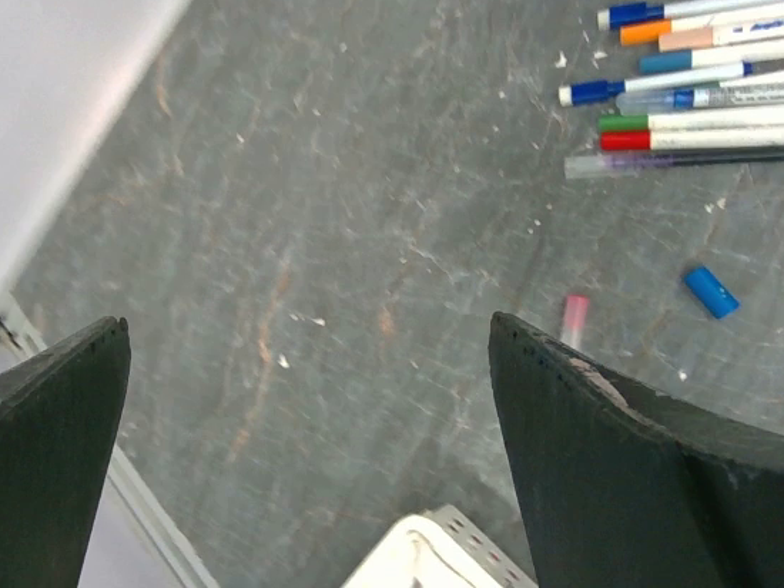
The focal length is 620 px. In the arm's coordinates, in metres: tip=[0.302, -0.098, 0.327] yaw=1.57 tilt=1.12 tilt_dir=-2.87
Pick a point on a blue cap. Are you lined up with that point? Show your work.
Blue cap: at (702, 281)
Spot straight below the gripper: (538, 338)
Offset right in the image ≈ 0.100 m
Offset up in the image ≈ 0.032 m
Image right, in the arm's axes = (cos(yaw), sin(yaw)) = (cos(1.57), sin(1.57)) = (0.001, 1.000)
Image up, in the arm's axes = (-sin(yaw), cos(yaw)) = (-1.000, 0.001)
Move = offset right * image right + offset up * image up = 0.100 * (0.001, 1.000) + 0.032 * (-1.000, 0.001) = (-0.032, 0.100) m
Target = tip + move = (0.302, -0.098) + (-0.032, 0.100) = (0.270, 0.002) m
Distance to move = sqrt((-0.032)^2 + 0.100^2) = 0.105 m
Lined up (within 0.02 m)? 0.105 >= 0.02, so no
